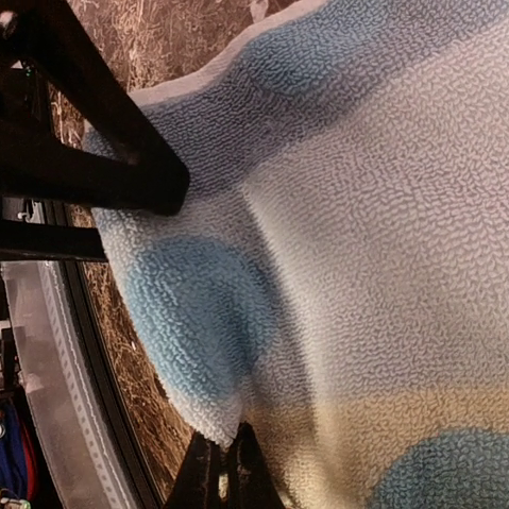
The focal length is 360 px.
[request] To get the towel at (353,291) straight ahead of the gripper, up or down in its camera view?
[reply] Up.
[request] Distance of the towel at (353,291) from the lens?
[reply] Approximately 3.0 in.
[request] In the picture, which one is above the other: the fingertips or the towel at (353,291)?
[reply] The towel at (353,291).
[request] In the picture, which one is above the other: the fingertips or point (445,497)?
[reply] The fingertips.
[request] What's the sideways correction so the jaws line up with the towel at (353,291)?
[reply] Right: 1.1 in.
